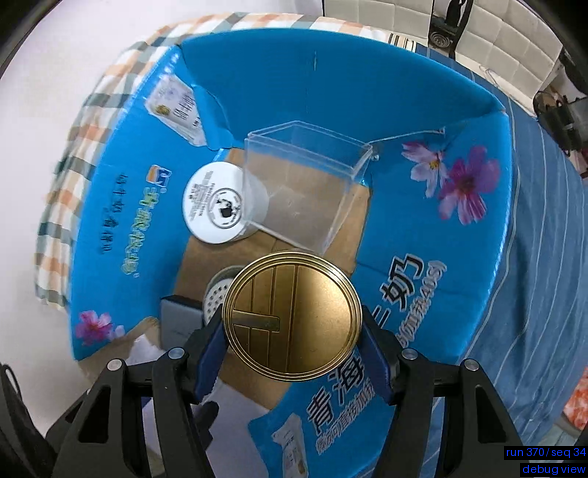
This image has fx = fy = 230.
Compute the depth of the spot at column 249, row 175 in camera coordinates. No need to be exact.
About 17cm

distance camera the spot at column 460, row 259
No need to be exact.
About 9cm

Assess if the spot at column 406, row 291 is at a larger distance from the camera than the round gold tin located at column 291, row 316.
Yes

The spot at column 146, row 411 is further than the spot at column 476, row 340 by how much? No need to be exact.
About 8cm

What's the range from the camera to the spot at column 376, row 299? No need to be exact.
About 15cm

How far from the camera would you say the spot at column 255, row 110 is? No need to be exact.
About 17cm

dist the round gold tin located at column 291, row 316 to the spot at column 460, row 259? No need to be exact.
About 9cm

